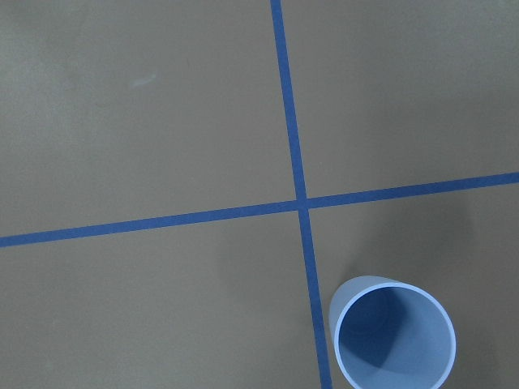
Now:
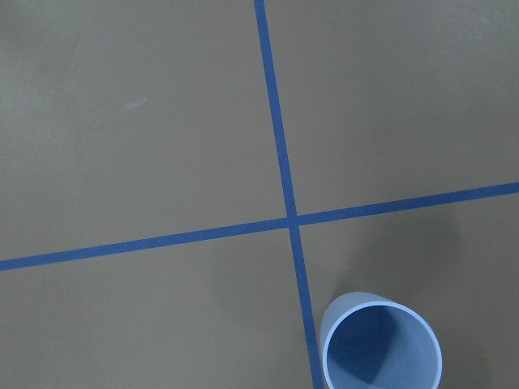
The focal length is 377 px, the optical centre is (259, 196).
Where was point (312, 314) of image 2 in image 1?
[319, 298]
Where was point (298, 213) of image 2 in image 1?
[308, 196]
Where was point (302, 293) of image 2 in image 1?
[310, 277]
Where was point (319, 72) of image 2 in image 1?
[332, 53]
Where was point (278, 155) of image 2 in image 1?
[289, 136]
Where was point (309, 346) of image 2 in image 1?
[315, 330]
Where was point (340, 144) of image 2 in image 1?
[353, 127]
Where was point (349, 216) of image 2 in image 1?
[359, 201]
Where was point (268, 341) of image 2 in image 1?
[274, 324]
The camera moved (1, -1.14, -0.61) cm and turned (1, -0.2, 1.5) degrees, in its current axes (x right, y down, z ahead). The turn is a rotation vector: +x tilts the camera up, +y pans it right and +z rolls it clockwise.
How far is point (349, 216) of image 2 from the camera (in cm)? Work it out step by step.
Match in image 1: (359, 201)
Lens distortion: small
With the camera's turn undone = (359, 201) rotated by (-1, 0.2, -1.5) degrees = (361, 205)
Disparity in x = 361 - 349 = 12 px
Pixels from centre = 361 - 259 = 102 px
Depth = (focal length * move right - pixels from centre * move ahead) / disparity = (377 * 1 - 102 * (-0.61)) / 12 = (377 - (-62.22)) / 12 = 439.22 / 12 = 36.6 cm
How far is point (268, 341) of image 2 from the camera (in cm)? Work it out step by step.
Match in image 1: (274, 324)
Lens distortion: small
With the camera's turn undone = (274, 324) rotated by (-1, 0.2, -1.5) degrees = (279, 331)
Disparity in x = 279 - 268 = 11 px
Pixels from centre = 279 - 259 = 20 px
Depth = (focal length * move right - pixels from centre * move ahead) / disparity = (377 * 1 - 20 * (-0.61)) / 11 = (377 - (-12.2)) / 11 = 389.2 / 11 = 35.4 cm
